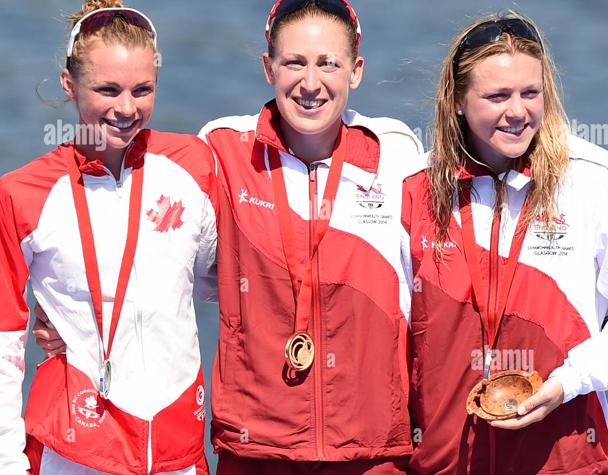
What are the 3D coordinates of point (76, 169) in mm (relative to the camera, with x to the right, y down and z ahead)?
(-855, -255, 4502)

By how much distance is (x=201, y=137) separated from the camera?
16.1 feet

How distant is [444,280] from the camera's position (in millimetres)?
4493

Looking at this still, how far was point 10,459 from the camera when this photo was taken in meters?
4.44

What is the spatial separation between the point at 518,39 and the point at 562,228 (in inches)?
28.6

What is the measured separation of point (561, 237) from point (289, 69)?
121cm

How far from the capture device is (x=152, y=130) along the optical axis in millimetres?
4757

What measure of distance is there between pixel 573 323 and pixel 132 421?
1685mm

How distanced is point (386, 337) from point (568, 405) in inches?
28.8

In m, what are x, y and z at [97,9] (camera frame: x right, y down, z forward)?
(-0.79, -0.87, 4.59)

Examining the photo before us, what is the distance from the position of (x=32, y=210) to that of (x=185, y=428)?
3.29ft

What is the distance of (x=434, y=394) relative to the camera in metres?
4.53

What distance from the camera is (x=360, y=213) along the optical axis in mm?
4633

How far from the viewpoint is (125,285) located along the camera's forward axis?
4.45 metres

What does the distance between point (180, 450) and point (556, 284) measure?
1.55 meters

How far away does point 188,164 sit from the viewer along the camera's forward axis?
4668 mm

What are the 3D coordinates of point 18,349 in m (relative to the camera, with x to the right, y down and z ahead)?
(-1.06, 0.42, 4.45)

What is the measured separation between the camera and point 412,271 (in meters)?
4.61
